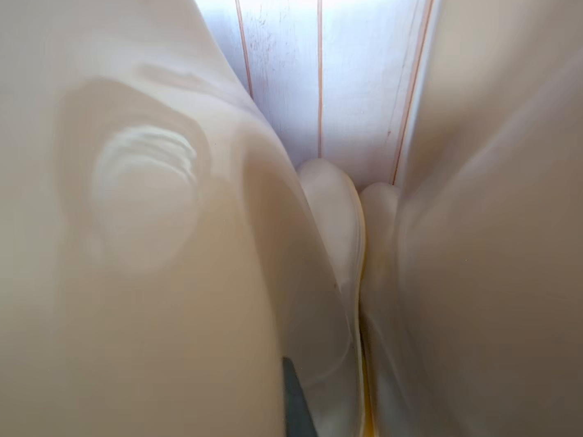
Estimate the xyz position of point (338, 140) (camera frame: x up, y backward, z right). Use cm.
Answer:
(7.4, -28.5, 4.7)

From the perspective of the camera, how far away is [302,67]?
24.9cm

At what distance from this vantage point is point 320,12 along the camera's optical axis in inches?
8.61

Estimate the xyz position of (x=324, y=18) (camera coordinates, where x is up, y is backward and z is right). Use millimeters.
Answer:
(148, -220, 25)

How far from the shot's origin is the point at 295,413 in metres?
0.07

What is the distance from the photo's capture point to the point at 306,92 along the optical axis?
0.857 ft

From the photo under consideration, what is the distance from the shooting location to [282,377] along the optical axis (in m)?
0.08

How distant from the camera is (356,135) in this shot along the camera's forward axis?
276mm

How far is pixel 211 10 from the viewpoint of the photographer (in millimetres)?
239

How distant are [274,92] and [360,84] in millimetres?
82

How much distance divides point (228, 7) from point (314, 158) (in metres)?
0.15

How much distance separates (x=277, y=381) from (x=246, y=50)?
0.26 m

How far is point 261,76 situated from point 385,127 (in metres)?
0.13

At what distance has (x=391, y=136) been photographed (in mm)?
267
